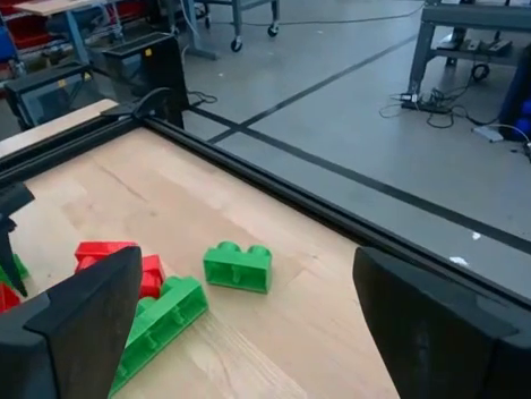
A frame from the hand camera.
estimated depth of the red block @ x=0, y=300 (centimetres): 34.6
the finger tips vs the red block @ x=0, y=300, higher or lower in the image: higher
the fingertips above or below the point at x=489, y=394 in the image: above
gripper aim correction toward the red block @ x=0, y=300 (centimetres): left by 21.3 / down by 15.9
